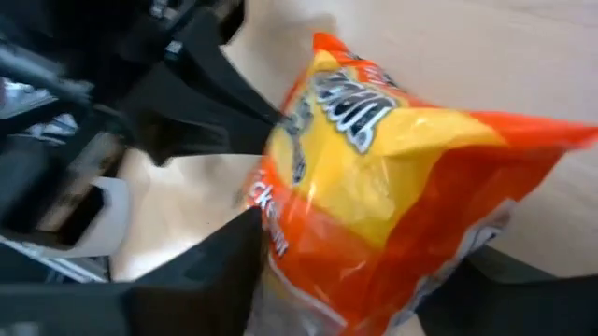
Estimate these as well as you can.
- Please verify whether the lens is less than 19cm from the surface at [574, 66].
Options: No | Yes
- Yes
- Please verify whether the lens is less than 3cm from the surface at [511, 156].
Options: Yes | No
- No
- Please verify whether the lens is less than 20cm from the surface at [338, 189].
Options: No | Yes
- Yes
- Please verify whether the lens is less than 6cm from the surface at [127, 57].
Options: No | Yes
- No
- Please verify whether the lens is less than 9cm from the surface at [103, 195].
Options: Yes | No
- No
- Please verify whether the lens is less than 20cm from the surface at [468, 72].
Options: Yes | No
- Yes
